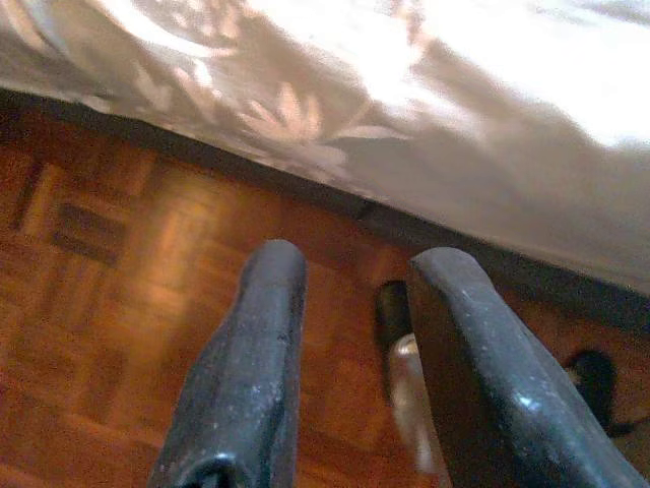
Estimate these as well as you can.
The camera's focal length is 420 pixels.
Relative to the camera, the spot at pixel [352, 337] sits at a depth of 0.69 meters.
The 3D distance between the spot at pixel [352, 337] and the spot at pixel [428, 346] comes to 0.61 meters.
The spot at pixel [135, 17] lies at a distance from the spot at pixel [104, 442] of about 0.70 meters.
